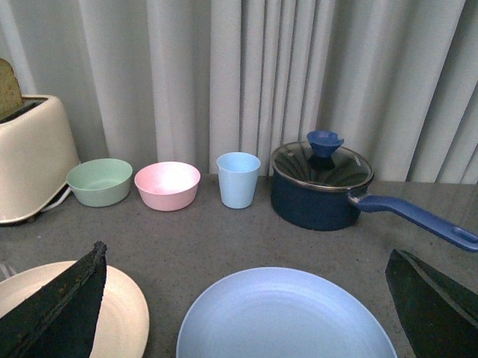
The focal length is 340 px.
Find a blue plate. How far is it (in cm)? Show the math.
Position in the image: (288, 332)
Edge pixels: (181, 324), (380, 324)
Span in the image = 380 - 181 = 199 px
True span ≈ 22.1 cm
Distance = focal length × true span / span in the image = 340 × 22.1 / 199 = 37.8 cm
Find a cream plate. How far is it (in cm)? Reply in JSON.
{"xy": [126, 319], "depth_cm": 39.0}
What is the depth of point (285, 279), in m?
0.44
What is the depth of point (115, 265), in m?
0.49
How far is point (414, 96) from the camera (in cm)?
61.9
